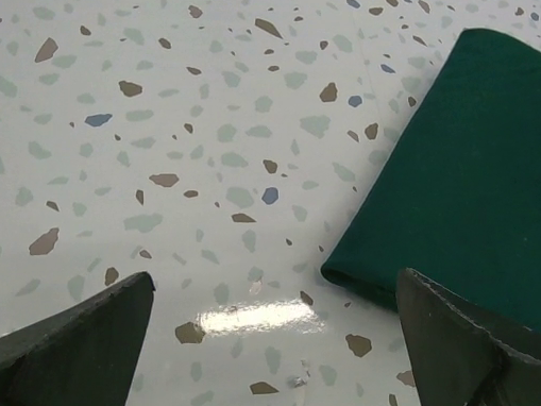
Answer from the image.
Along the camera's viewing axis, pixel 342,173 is 0.344 meters out.
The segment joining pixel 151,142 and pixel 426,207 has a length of 0.210 meters.
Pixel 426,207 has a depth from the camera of 0.273 meters.
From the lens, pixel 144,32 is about 0.373 meters away.
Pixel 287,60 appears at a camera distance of 0.389 meters.
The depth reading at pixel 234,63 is 0.375 meters.
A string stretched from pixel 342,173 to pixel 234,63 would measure 0.140 meters.
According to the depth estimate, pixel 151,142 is 0.327 meters from the camera.
